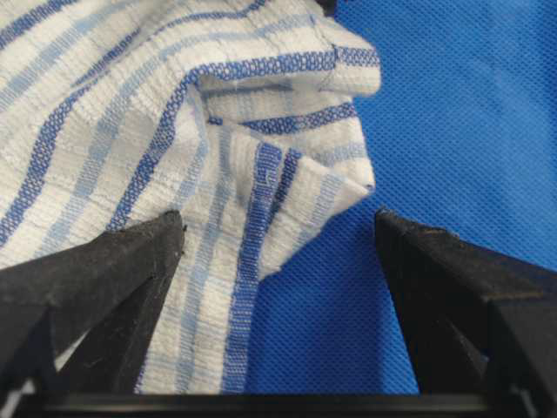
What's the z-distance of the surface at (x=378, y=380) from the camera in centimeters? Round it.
16 cm

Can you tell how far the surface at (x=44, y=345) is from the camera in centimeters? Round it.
9 cm

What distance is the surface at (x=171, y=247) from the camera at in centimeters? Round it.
15 cm

